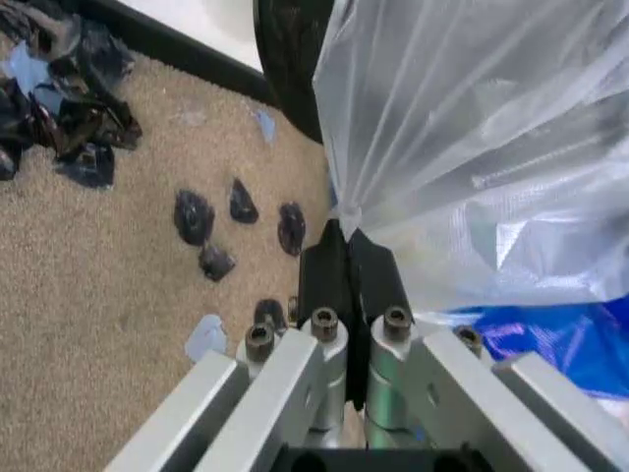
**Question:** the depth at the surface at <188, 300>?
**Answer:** 41.5 cm

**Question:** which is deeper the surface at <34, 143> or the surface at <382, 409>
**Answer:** the surface at <34, 143>

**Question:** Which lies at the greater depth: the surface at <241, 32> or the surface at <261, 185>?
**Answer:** the surface at <261, 185>

